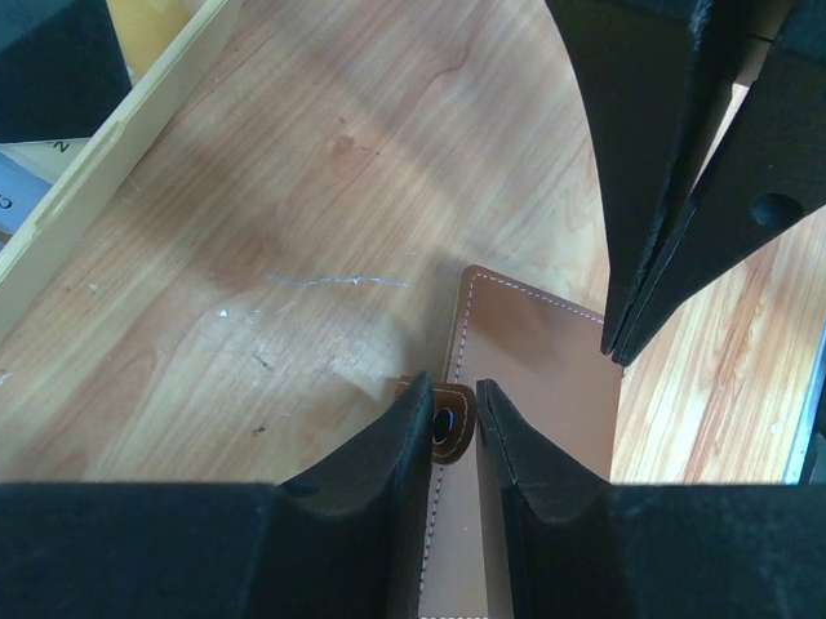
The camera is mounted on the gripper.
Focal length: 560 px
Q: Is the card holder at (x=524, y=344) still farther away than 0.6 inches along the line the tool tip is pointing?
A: Yes.
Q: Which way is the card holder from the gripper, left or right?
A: Right.
